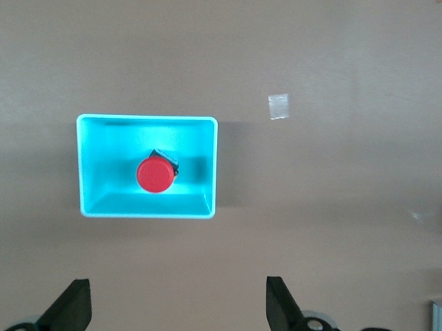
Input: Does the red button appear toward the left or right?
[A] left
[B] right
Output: [A]
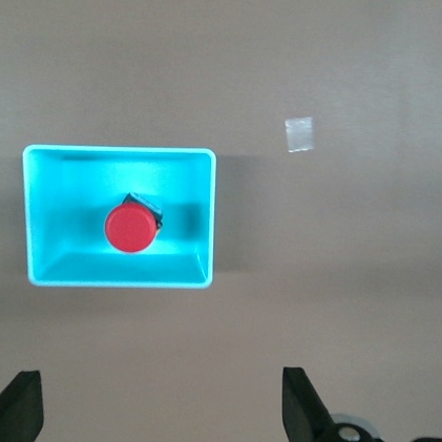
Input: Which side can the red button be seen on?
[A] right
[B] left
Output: [B]
